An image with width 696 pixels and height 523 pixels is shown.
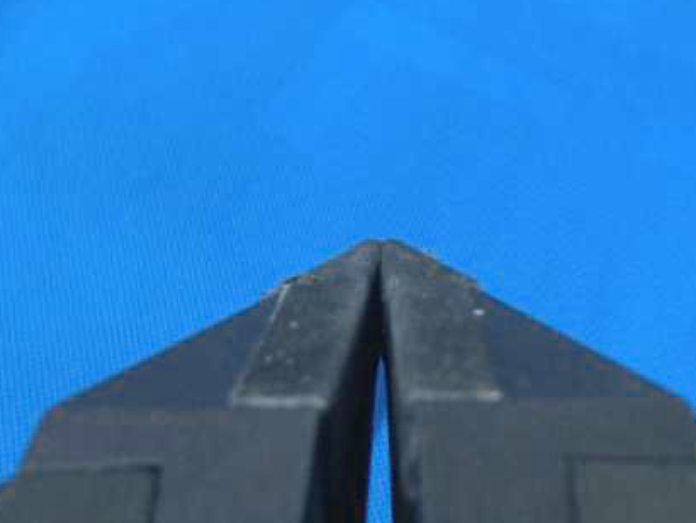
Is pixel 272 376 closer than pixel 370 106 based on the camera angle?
Yes

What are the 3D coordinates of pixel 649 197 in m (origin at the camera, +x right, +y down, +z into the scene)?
(0.083, -0.018, 0.302)

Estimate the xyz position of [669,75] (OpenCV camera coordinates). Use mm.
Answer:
(100, -58, 339)

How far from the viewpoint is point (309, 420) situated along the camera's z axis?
0.094 metres

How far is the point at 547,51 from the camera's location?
0.338 meters

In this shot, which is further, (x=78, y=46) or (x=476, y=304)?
(x=78, y=46)

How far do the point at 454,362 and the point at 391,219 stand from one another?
190 mm

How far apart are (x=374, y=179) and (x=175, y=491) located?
226 mm

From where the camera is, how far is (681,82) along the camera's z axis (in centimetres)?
33.7

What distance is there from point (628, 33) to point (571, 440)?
11.27 inches

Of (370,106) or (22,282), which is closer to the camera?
(22,282)

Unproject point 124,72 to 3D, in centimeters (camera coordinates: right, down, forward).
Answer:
(-6.3, -5.4, 31.4)

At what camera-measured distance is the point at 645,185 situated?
305 mm

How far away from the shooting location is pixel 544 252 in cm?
28.6

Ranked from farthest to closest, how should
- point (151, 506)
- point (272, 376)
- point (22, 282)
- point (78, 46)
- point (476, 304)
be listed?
point (78, 46), point (22, 282), point (476, 304), point (272, 376), point (151, 506)

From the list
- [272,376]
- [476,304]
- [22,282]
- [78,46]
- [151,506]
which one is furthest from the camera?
[78,46]

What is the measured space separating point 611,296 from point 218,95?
0.404 feet

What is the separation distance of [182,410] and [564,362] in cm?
3.6

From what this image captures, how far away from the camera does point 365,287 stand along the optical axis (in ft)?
0.452

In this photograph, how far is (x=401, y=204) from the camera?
0.298 m

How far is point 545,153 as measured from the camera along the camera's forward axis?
0.309 m

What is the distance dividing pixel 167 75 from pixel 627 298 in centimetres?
14.3

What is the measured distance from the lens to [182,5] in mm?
334
